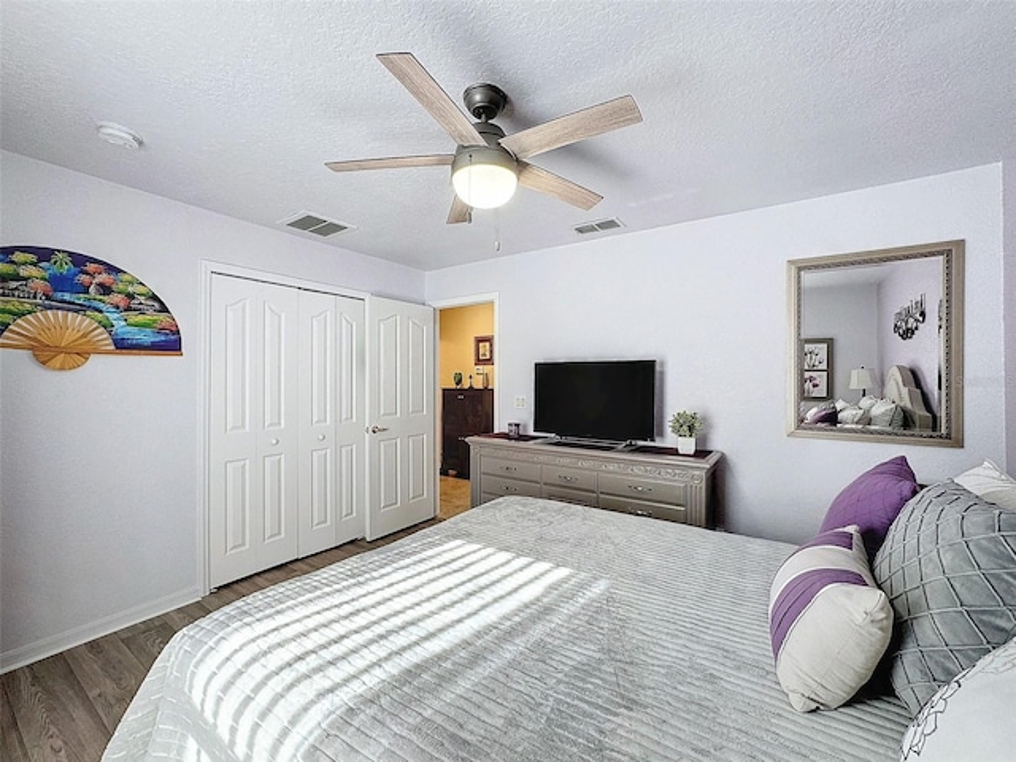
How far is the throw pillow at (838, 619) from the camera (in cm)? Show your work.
Edge pixels: (830, 530), (830, 709)
Actual size ≈ 37.5 cm
Apparent size = 709 - 530 = 179 px
Focal length ≈ 450 px
Depth = focal length · actual size / apparent size = 450 · 37.5 / 179 = 94.3 cm
